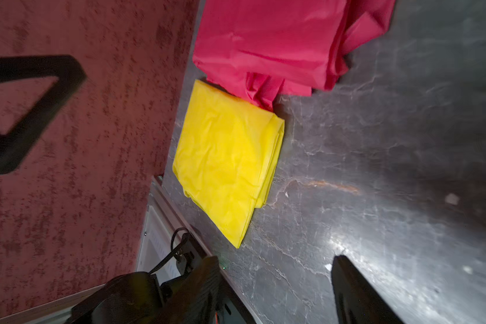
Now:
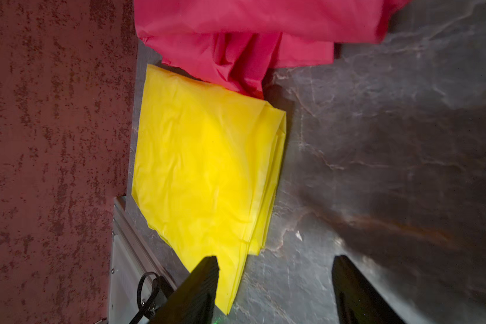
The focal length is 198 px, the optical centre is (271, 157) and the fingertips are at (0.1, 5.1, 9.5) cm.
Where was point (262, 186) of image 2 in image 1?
[267, 164]
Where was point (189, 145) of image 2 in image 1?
[223, 136]
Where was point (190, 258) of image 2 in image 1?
[216, 212]
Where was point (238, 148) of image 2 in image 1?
[255, 139]
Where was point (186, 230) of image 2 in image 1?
[214, 193]
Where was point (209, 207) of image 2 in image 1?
[232, 177]
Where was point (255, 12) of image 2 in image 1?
[270, 68]
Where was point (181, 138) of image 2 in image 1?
[217, 132]
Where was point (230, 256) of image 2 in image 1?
[243, 208]
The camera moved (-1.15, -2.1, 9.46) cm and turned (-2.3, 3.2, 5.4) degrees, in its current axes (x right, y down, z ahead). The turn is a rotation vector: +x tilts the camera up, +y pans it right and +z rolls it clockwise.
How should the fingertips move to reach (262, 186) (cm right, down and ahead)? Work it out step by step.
In image 1: (267, 164)
Lens distortion: small
Without the rotation = (267, 164) rotated by (2.3, -3.2, -5.4) degrees = (256, 157)
Parallax in y = 157 - 186 = -29 px
Pixels from centre = 157 - 157 = 0 px
Depth = (focal length * move down - pixels from centre * move ahead) / parallax = (198 * (-2.1) - 0 * 9.46) / (-29) = (-415.8 - 0) / (-29) = -415.8 / (-29) = 14.3 cm
Right of the camera ≈ -0.6 cm
Down from the camera ≈ 1.9 cm
Offset = (right, down, depth) - fingertips = (-0.6, 1.9, 14.3) - (0.1, 5.1, 9.5) = (-0.7, -3.2, 4.8) cm
Between the fingers? no
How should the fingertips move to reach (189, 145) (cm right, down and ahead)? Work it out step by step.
In image 1: (223, 136)
Lens distortion: small
Without the rotation = (223, 136) rotated by (2.3, -3.2, -5.4) degrees = (209, 133)
Parallax in x = 209 - 189 = 20 px
Pixels from centre = 209 - 271 = -62 px
Depth = (focal length * move right - pixels from centre * move ahead) / parallax = (198 * (-1.15) - (-62) * 9.46) / 20 = (-227.7 - (-586.52)) / 20 = 358.82 / 20 = 17.9 cm
Right of the camera = (x - centre x) * depth / focal length = (189 - 271) * 17.9 / 198 = -7.4 cm
Down from the camera = (y - centre y) * depth / focal length = (145 - 157) * 17.9 / 198 = -1.1 cm
Offset = (right, down, depth) - fingertips = (-7.4, -1.1, 17.9) - (0.1, 5.1, 9.5) = (-7.5, -6.2, 8.4) cm
Between the fingers? no
